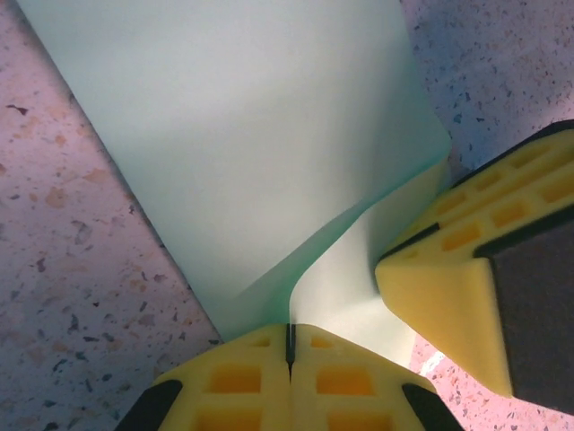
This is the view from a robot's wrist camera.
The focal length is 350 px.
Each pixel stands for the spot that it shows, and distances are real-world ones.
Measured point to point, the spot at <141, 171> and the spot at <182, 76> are 2.5 centimetres apart.
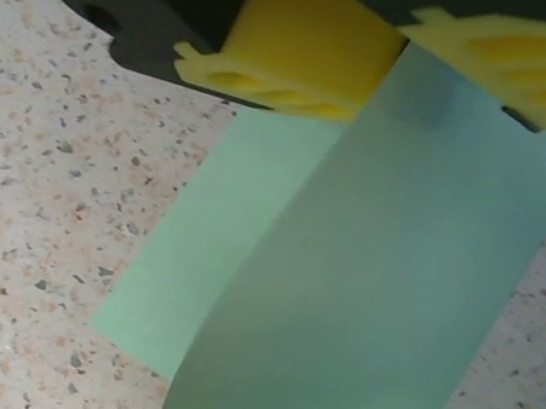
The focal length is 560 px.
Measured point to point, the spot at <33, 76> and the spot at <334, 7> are 10.6 centimetres apart.
